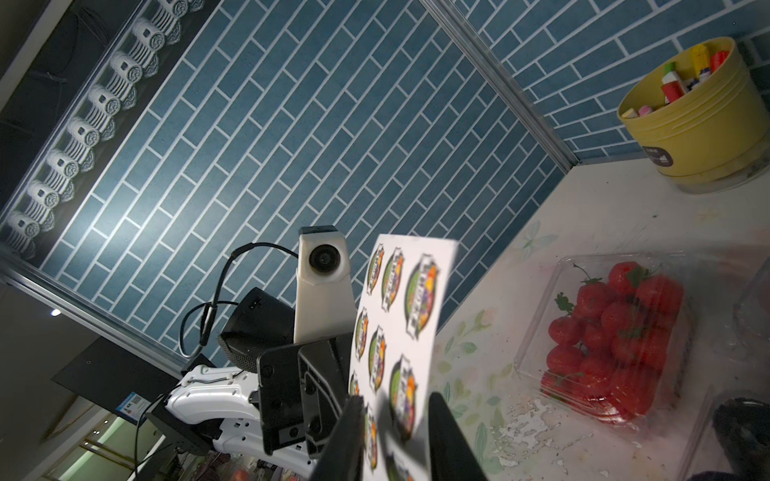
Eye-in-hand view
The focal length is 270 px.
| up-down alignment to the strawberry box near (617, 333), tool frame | down by 0.133 m |
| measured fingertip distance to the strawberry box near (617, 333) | 0.344 m |
